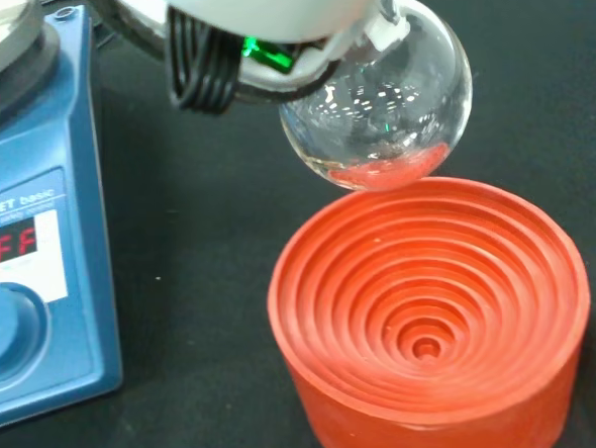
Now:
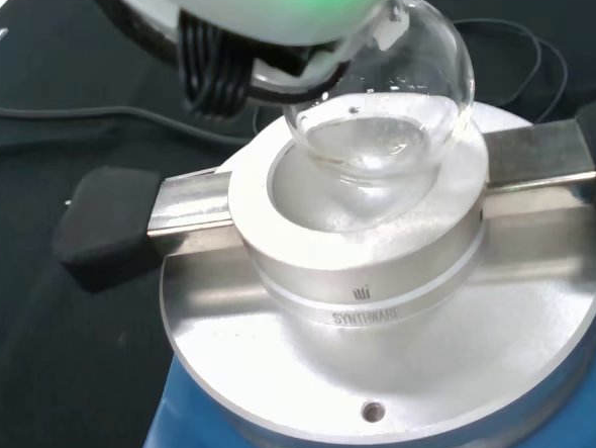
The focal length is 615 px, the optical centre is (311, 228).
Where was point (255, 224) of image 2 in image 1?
out of view
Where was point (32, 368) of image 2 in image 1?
out of view
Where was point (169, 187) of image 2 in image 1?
out of view
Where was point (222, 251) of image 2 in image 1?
out of view
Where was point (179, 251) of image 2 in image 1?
out of view
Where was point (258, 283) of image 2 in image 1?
out of view
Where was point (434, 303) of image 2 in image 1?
out of view
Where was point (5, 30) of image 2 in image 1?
out of view
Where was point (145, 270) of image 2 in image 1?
out of view
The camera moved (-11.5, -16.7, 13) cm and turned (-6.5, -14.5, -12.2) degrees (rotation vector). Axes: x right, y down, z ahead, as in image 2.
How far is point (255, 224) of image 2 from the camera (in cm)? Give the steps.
Same point in image 1: out of view, so can't triangulate
Depth ≈ 18.1 cm
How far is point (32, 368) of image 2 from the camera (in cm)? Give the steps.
Same point in image 1: out of view, so can't triangulate
Depth ≈ 31.8 cm
